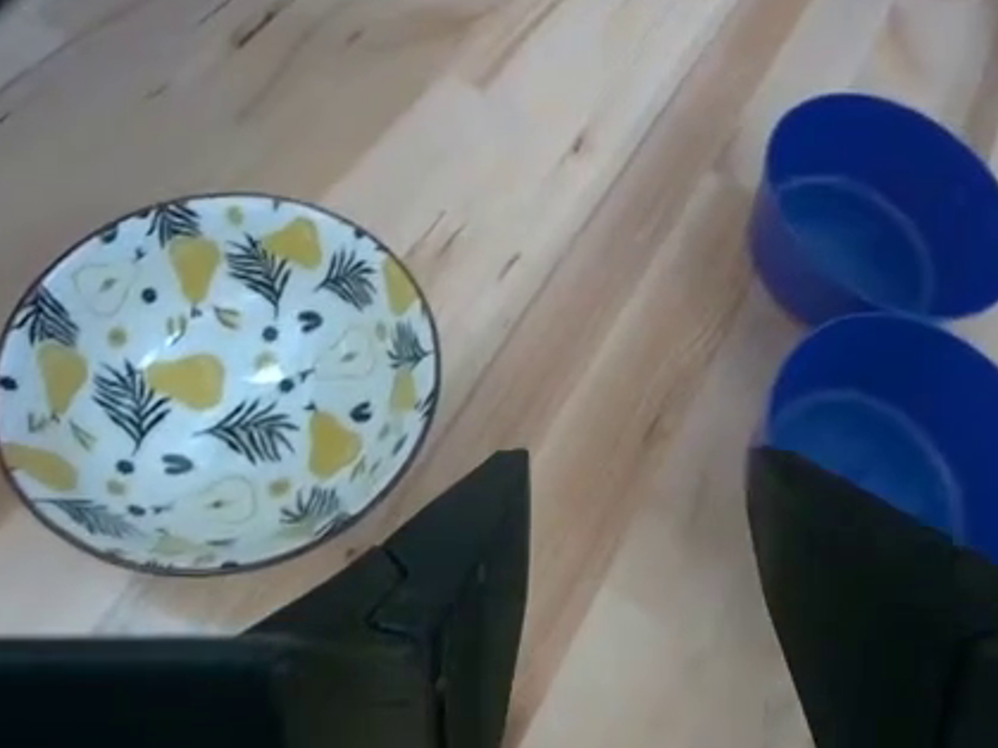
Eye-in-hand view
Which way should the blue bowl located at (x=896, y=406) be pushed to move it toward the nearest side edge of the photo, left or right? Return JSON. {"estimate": "right"}
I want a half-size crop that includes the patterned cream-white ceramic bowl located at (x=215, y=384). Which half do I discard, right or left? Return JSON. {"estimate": "right"}
